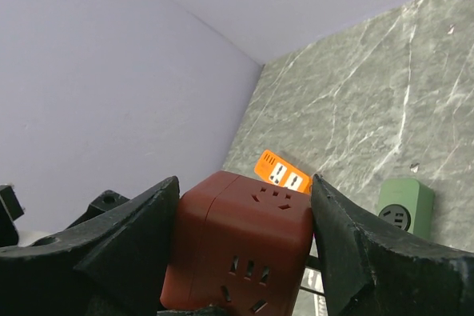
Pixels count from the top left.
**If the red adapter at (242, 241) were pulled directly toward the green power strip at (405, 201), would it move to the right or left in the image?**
right

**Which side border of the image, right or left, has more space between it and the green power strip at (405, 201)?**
left

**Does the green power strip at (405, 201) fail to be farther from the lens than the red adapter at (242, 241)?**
no

